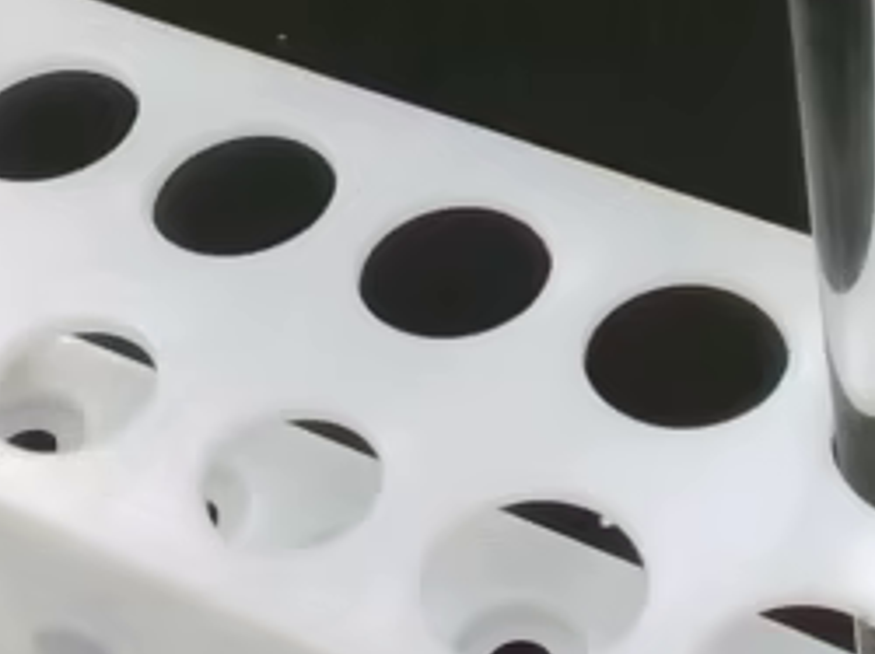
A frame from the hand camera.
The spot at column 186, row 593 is 8.6 cm above the table.
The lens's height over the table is 25.9 cm.
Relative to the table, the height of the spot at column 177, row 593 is 8.6 cm.
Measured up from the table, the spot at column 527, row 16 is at 0.0 cm.
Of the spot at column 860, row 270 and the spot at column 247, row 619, the spot at column 860, row 270 is higher.
